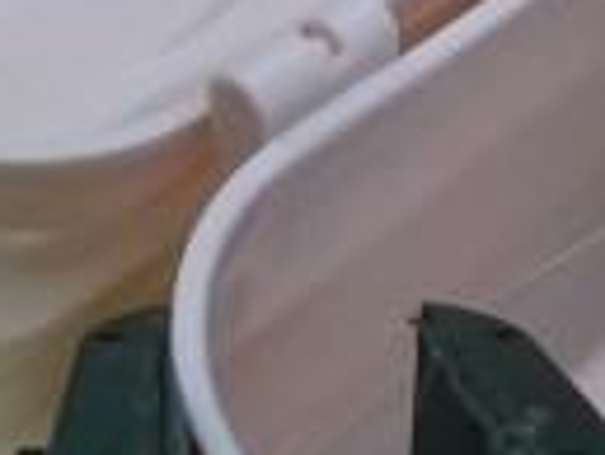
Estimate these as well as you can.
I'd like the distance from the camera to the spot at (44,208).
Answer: 9.1 centimetres
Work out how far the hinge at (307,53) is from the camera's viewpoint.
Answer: 8.6 centimetres
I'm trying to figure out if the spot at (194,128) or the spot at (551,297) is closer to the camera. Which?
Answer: the spot at (194,128)
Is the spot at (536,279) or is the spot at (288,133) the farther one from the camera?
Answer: the spot at (536,279)
